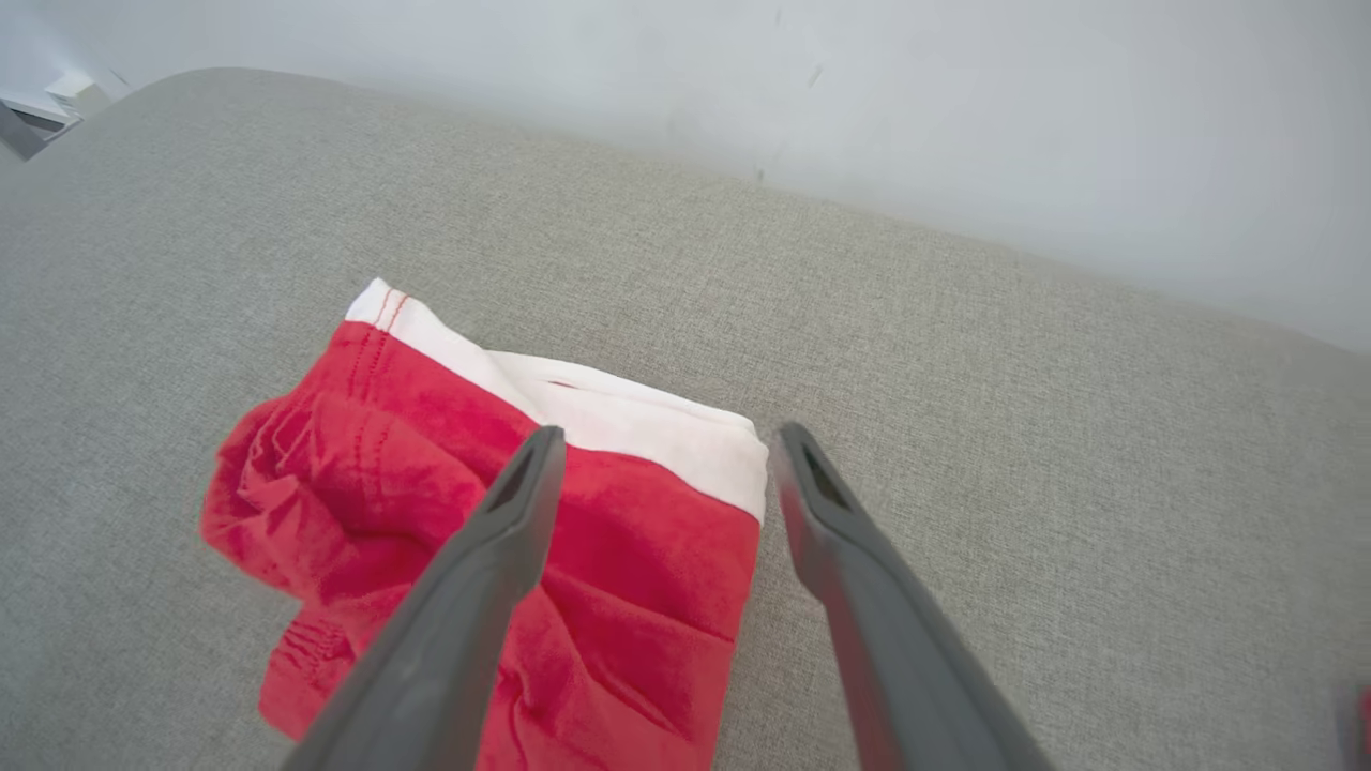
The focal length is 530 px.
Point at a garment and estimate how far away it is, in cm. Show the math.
Position in the image: (364, 458)
Opposite edges: (211, 481), (745, 599)
Size in pixels = sqrt((745 - 211)**2 + (599 - 481)**2) = 547 px
Real size ~ 16.9 cm
Depth = focal length * real size / size in pixels = 530 * 16.9 / 547 = 16.4 cm
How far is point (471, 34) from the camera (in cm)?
47.3
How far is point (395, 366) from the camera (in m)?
0.181
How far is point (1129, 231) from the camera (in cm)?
39.7
